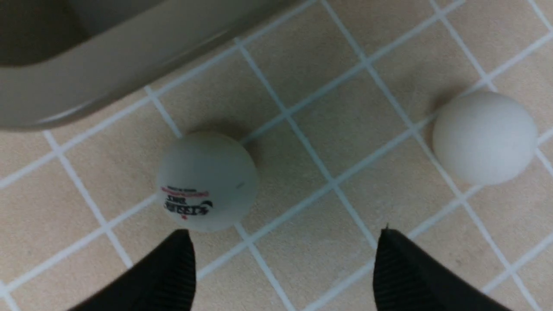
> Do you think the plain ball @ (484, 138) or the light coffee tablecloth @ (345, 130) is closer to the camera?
the plain ball
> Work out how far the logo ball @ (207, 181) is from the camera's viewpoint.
0.139 m
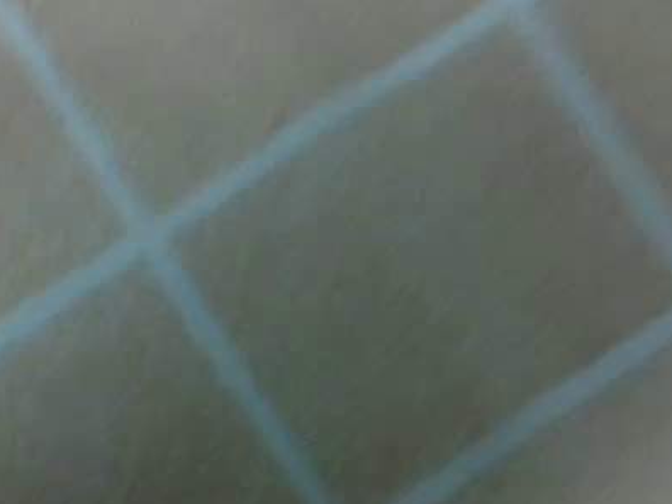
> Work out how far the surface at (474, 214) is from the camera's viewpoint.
0.169 m
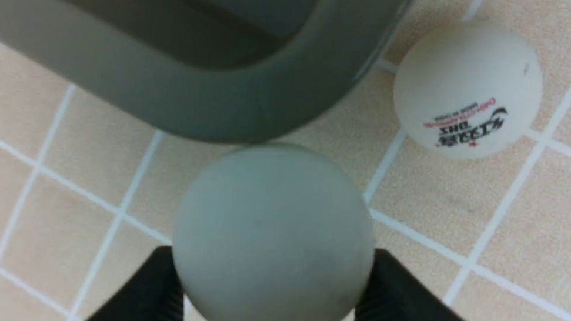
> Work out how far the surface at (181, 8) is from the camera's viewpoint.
0.170 m
